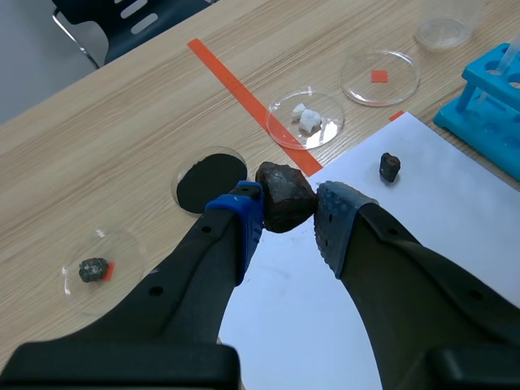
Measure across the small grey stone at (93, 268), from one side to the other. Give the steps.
True span: about 2.3 cm
Edges: (92, 258), (95, 280)
Span in pixels = sqrt((95 - 92)^2 + (280 - 258)^2) = 22 px
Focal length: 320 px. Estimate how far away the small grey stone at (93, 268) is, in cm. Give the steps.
Depth = focal length * true span / span in pixels = 320 * 2.3 / 22 = 33.5 cm
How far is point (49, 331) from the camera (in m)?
0.313
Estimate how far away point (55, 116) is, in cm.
48.1
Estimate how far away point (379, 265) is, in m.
0.097
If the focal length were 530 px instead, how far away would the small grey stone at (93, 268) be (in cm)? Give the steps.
Depth = focal length * true span / span in pixels = 530 * 2.3 / 22 = 55.4 cm
